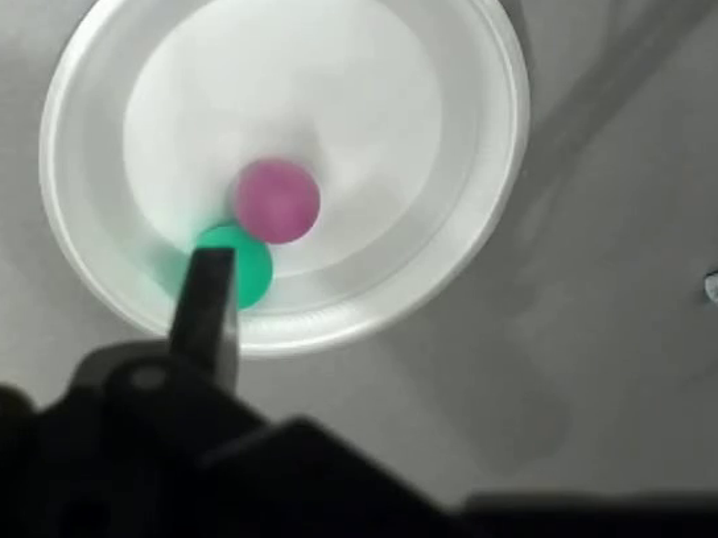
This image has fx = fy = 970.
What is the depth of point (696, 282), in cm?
57.9
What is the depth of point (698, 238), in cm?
56.3
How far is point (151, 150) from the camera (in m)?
0.44
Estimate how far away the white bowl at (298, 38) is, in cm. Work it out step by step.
True size ≈ 22.2 cm
Edge pixels: (54, 76), (513, 177)
Size in pixels = √((513 - 54)² + (177 - 76)²) = 470 px
Distance from the camera = focal length · true size / size in pixels = 970 · 22.2 / 470 = 45.8 cm
